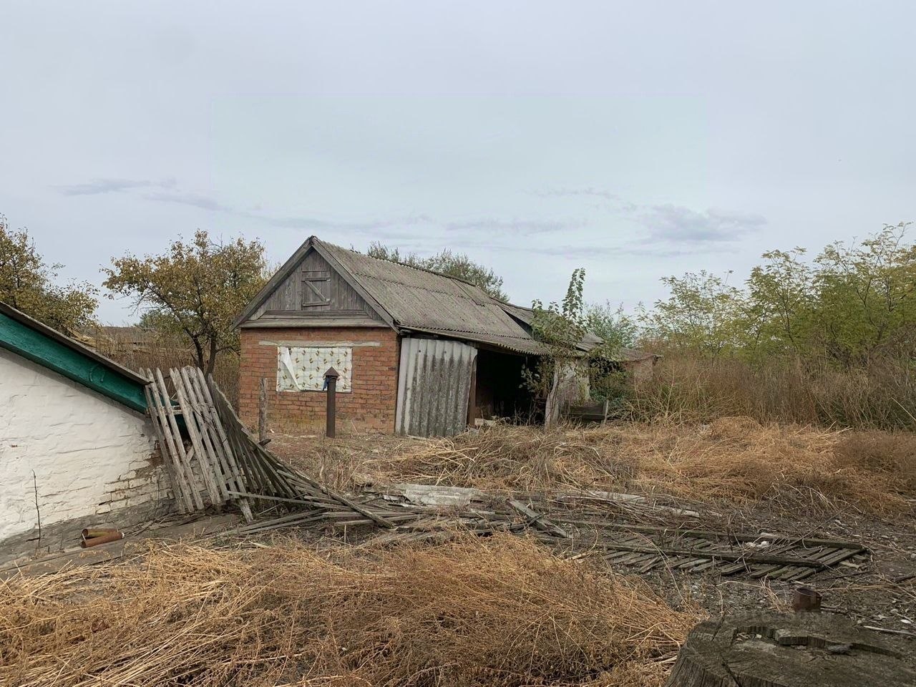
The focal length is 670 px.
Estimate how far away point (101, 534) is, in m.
6.242
